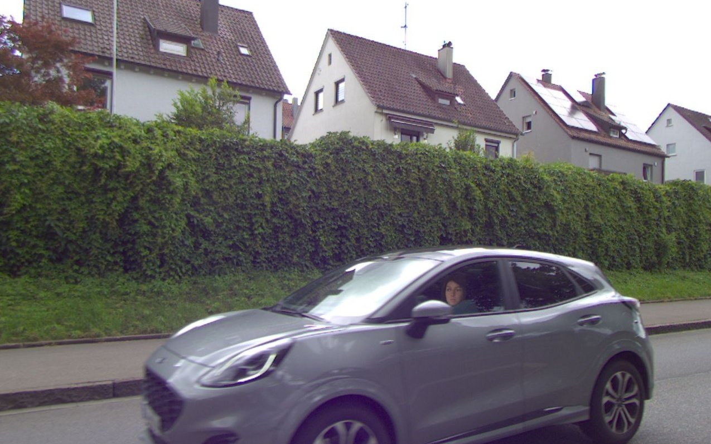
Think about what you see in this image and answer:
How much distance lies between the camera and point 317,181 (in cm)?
1243

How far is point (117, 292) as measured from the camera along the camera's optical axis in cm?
924

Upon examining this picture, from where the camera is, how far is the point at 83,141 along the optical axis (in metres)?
9.53

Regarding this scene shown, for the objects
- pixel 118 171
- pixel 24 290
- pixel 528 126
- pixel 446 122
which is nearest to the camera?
pixel 24 290

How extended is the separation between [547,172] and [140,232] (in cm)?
1176

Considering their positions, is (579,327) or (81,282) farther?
(81,282)

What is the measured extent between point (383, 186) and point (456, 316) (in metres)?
9.70

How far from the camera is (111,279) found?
9440 millimetres

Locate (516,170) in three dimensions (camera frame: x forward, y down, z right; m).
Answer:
(15.73, -1.39, 4.49)

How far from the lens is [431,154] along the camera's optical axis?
14236 millimetres

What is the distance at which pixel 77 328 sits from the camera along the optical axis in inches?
309

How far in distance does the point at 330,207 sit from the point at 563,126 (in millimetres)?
27058

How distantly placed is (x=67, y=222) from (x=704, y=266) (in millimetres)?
20883

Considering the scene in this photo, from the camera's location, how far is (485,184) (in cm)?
1506

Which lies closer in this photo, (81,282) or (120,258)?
(81,282)

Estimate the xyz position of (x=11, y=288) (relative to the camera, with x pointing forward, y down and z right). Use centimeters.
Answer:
(844, 103, -548)

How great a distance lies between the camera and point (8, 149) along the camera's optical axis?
29.8 ft

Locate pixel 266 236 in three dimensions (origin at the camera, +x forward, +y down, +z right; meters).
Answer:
(11.68, 0.30, -1.93)

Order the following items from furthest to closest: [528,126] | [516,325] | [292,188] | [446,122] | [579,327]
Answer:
[528,126]
[446,122]
[292,188]
[579,327]
[516,325]

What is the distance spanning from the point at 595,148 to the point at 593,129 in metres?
1.44

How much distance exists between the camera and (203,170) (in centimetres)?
1093

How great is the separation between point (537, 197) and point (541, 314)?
1256 cm

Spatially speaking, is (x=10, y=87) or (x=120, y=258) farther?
(x=10, y=87)
